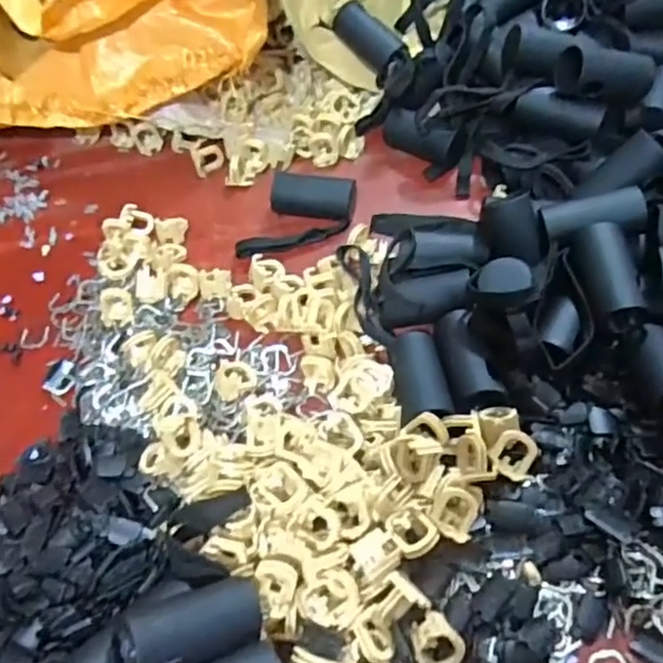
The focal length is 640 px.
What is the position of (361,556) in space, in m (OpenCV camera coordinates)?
(0.015, 0.111, 0.317)

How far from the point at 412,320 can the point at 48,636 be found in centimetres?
25.8

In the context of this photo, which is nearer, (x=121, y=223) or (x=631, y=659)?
(x=631, y=659)

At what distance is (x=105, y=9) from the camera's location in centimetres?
49.0

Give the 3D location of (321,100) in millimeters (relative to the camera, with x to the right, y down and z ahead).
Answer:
(-8, -190, 520)

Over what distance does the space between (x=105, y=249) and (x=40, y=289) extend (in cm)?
5.9

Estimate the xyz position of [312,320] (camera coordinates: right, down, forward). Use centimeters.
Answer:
(-1.2, -0.7, 40.8)

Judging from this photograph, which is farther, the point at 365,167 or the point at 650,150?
the point at 365,167

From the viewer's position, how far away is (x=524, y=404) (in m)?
0.375

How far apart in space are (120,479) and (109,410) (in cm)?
5.7

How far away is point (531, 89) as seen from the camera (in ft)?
1.466

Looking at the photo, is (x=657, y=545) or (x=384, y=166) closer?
(x=657, y=545)

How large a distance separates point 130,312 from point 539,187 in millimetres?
303

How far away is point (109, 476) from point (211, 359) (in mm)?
98

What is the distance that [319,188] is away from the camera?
46.4cm

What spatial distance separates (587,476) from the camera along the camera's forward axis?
34.6 cm

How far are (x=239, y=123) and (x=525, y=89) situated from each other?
0.238 m

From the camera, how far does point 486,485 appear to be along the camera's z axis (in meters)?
0.346

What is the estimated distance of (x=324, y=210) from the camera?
468 mm

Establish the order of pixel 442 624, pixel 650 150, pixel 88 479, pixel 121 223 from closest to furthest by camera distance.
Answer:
pixel 442 624
pixel 88 479
pixel 650 150
pixel 121 223

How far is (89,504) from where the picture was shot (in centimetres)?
35.4

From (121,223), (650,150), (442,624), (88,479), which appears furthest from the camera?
(121,223)

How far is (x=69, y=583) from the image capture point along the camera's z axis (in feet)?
1.084
